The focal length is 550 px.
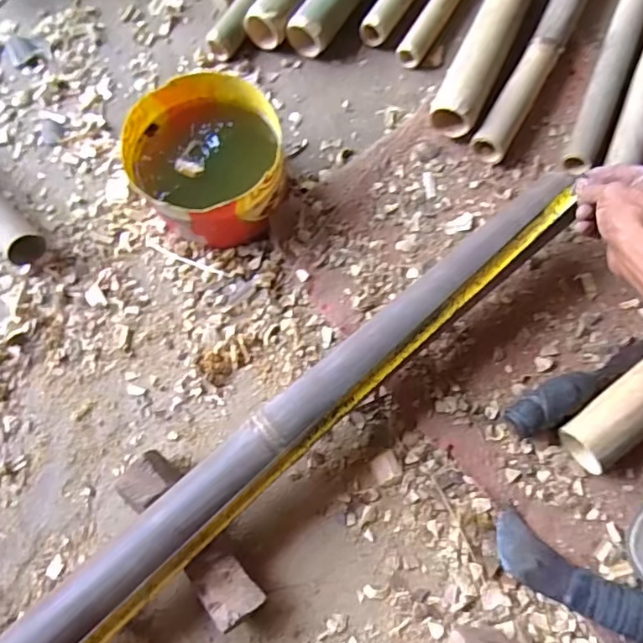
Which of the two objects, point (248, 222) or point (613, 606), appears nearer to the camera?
point (613, 606)

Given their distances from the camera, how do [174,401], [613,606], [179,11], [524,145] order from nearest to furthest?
[613,606]
[174,401]
[524,145]
[179,11]

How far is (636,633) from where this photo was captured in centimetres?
43.8

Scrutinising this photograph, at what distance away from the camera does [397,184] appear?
1.975 ft

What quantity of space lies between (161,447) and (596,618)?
40.6cm

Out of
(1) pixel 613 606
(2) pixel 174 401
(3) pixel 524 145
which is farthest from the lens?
(3) pixel 524 145

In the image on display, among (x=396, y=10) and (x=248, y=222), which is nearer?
(x=248, y=222)

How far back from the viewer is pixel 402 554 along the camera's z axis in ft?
1.626

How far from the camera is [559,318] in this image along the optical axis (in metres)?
0.550

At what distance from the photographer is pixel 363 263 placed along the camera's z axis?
1.898 feet

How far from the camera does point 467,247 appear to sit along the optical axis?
505 millimetres

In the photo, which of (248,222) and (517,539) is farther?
(248,222)

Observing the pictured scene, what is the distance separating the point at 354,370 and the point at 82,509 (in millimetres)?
290

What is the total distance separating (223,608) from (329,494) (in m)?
0.131

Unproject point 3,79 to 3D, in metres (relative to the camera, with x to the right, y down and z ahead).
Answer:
(-0.382, -0.291, 0.662)

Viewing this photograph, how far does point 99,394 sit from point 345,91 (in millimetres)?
438

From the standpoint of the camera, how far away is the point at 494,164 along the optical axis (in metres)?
0.603

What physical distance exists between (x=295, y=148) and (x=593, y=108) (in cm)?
32.8

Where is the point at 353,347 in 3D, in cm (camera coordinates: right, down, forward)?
(2.8, 2.3, 48.0)

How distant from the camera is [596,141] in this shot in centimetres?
59.2

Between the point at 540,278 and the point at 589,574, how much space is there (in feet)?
0.905

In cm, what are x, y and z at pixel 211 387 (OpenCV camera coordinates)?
(-11.0, 6.5, 54.8)

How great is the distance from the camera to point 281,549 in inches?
19.79
